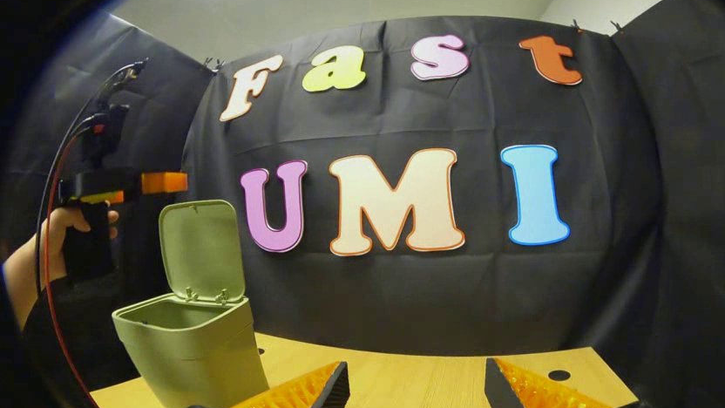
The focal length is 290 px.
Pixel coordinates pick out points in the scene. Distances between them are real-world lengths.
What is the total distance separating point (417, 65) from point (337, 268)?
0.78 meters

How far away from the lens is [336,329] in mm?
756

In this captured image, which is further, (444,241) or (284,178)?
(284,178)

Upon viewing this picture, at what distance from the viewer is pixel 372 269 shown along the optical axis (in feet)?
2.42

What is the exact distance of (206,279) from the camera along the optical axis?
1.553 ft

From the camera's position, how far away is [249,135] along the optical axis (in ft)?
3.15

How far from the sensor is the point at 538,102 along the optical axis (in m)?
0.67

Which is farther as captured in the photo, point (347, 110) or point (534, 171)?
point (347, 110)

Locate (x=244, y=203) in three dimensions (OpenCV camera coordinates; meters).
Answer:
(-0.416, -0.013, 0.917)

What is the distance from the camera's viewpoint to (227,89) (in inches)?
42.30

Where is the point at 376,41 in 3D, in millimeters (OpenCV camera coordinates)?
(11, -696, 883)

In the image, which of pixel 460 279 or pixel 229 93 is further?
pixel 229 93

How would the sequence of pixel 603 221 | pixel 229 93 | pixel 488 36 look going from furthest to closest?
pixel 229 93, pixel 488 36, pixel 603 221

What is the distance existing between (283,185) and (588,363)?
1.05 m

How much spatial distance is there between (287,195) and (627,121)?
3.723 feet

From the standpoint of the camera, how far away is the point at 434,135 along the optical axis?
0.75 meters

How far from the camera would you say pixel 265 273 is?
33.58 inches

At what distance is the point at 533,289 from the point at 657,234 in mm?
489

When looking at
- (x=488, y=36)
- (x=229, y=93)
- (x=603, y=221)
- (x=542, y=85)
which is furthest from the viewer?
(x=229, y=93)

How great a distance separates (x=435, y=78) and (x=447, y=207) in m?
0.48

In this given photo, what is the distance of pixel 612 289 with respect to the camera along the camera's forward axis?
0.51 m

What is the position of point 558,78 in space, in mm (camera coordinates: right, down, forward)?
(599, -501, 659)

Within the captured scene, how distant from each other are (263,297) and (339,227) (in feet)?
1.27
